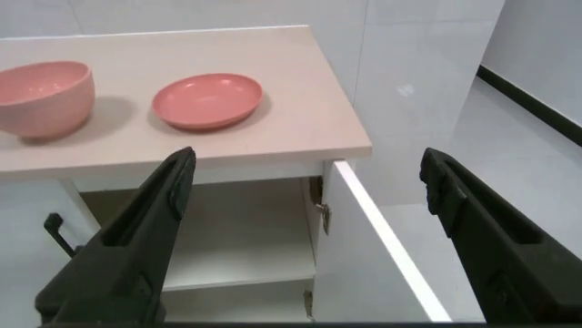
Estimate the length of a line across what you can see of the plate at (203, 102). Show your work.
True span ~ 16.2 cm
Opposite edges: (152, 102), (259, 102)
Apparent span = 259 - 152 = 107 px
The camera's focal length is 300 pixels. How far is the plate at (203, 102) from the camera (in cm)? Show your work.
Distance from the camera = focal length * true span / apparent span = 300 * 16.2 / 107 = 45.4 cm
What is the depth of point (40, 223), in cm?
42.3
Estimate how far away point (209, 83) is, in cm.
51.0
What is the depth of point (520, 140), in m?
1.467
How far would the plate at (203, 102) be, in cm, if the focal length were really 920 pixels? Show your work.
Distance from the camera = focal length * true span / apparent span = 920 * 16.2 / 107 = 139.3 cm
